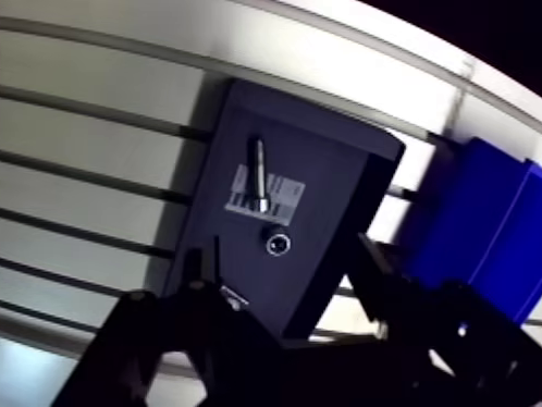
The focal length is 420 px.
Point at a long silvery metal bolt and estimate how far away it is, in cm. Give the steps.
Location: (261, 202)
Edge pixels: (256, 138), (262, 212)
Size in the image = √((262 - 256)² + (212 - 138)²) = 74 px
Physical size ≈ 5.1 cm
Distance from the camera = focal length · physical size / size in the image = 420 · 5.1 / 74 = 28.9 cm
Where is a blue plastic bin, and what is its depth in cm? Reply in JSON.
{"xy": [497, 214], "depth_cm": 24.0}
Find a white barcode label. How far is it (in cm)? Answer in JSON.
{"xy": [284, 188], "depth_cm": 29.7}
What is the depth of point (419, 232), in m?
0.323
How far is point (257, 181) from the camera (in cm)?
28.4
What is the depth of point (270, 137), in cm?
28.1
